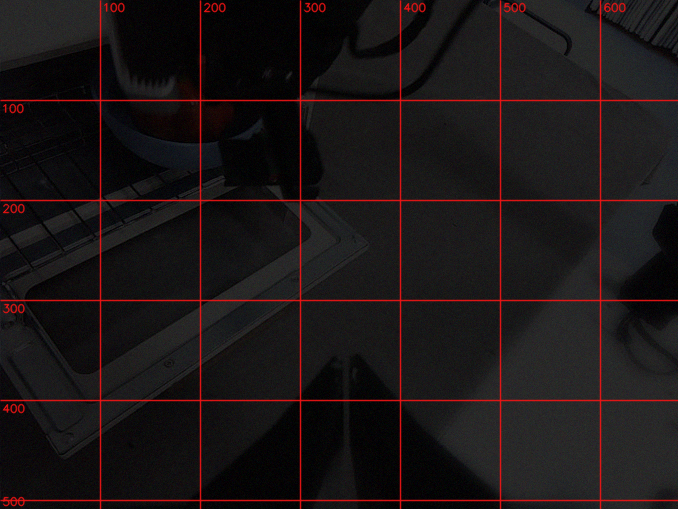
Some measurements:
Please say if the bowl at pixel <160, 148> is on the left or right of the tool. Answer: left
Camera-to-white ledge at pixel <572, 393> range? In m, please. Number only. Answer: 0.459
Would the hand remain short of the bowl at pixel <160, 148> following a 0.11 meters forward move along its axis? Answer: Yes.
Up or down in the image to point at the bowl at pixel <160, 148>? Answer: up
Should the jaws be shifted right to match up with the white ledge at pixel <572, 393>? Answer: Yes.
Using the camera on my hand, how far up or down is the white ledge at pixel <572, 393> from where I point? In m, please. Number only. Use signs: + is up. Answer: -0.212
